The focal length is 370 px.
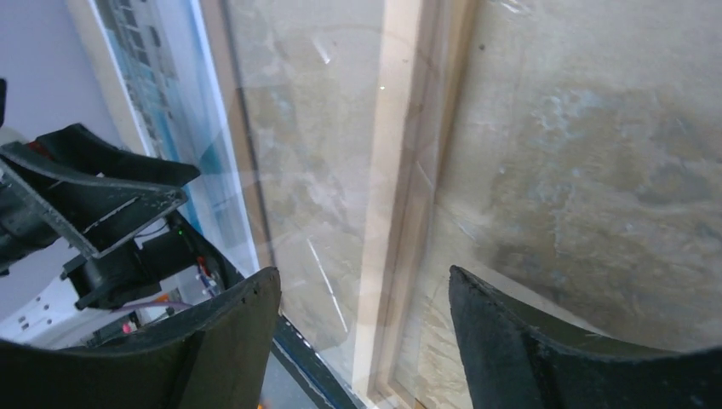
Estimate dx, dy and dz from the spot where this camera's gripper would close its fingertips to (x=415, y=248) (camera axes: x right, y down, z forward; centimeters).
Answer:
(2.5, -0.7, 3.4)

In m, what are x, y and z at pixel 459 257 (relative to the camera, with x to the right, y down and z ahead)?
(0.040, 0.021, 0.164)

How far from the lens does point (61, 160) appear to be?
1.049 feet

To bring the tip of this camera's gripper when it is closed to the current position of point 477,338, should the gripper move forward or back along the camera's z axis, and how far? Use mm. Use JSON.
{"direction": "back", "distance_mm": 38}

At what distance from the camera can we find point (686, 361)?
42 mm

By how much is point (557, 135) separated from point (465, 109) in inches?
1.29

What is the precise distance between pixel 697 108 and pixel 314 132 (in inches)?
6.37

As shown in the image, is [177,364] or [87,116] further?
[87,116]

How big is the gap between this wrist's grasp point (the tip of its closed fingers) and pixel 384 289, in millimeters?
40

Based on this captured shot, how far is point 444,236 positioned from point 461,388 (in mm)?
97

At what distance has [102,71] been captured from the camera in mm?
544

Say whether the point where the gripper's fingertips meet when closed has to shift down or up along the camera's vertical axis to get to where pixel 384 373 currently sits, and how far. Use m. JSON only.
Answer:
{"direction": "down", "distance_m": 0.085}

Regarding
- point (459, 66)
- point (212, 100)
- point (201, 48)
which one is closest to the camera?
point (459, 66)

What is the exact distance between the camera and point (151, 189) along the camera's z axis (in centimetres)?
30.1

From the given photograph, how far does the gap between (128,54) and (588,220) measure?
1.535 feet

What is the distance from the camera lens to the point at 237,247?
1.294 feet

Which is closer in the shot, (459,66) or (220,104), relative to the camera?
(459,66)

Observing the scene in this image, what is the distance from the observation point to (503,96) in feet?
0.390

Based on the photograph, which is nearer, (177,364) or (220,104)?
(177,364)

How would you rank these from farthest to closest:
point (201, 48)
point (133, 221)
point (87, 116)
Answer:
point (87, 116) > point (133, 221) > point (201, 48)

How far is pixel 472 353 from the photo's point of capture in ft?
0.380

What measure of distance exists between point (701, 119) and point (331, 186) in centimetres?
16.4

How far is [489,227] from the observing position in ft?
0.475

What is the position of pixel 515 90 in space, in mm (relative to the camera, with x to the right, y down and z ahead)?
(46, -37, 115)

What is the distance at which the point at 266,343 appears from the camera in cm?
12.9

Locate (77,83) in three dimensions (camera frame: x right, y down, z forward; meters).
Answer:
(-0.482, -0.210, 0.605)
